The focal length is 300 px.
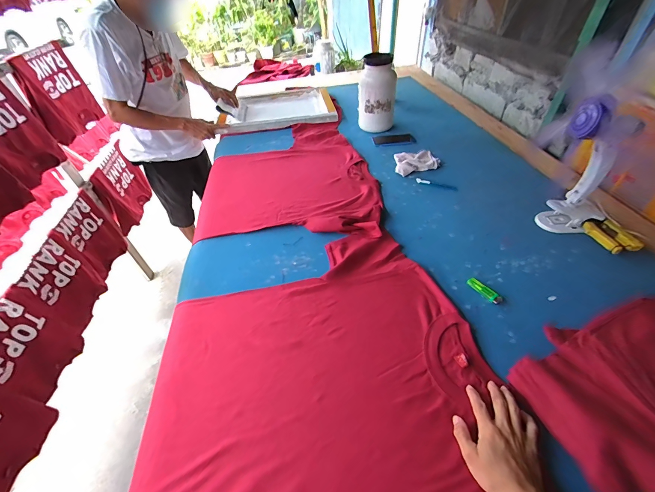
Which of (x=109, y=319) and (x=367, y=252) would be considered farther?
(x=109, y=319)

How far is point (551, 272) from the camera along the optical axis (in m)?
0.691

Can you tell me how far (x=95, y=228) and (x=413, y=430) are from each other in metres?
1.597

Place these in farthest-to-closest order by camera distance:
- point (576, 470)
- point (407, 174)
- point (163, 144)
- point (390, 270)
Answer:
point (163, 144), point (407, 174), point (390, 270), point (576, 470)

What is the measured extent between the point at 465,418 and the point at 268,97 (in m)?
1.650

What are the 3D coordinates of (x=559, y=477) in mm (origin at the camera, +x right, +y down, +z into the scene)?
(340, 340, 434)

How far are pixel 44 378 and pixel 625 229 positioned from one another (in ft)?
5.906

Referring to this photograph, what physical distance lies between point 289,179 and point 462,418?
842mm

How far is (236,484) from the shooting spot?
43.4 centimetres

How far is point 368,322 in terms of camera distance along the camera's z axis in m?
0.623

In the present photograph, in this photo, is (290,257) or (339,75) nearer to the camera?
(290,257)

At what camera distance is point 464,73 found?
1.627 metres

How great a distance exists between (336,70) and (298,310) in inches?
75.59

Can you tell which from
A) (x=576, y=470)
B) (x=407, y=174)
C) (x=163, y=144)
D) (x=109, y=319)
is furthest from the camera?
(x=109, y=319)

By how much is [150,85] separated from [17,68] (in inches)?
19.92

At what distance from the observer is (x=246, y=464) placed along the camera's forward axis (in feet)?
1.481

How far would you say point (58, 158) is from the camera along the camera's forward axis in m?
1.204

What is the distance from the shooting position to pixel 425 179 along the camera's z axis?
975mm

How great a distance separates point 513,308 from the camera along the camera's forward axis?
62.1cm

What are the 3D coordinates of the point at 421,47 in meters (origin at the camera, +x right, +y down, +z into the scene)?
(0.654, -1.374, 2.047)

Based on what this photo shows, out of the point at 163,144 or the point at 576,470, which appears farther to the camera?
the point at 163,144

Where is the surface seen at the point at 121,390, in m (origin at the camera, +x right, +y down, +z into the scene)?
(-1.109, 0.776, 1.592)

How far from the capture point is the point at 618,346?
0.513 meters
